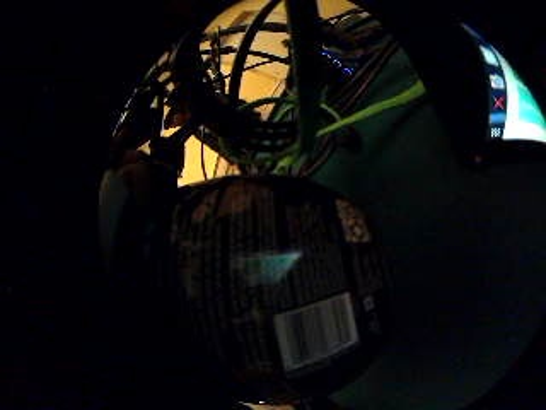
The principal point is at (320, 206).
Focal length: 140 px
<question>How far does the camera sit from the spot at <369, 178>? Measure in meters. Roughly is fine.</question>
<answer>about 0.12 meters</answer>
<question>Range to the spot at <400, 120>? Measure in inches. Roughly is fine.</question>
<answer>about 4 inches</answer>
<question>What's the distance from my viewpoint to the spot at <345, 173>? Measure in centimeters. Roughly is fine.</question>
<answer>about 14 centimeters</answer>
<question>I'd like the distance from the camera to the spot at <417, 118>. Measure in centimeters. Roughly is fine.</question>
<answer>about 8 centimeters</answer>
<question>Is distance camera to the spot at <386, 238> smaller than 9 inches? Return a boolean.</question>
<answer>true</answer>
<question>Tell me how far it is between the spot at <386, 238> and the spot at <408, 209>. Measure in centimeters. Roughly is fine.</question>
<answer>about 3 centimeters</answer>
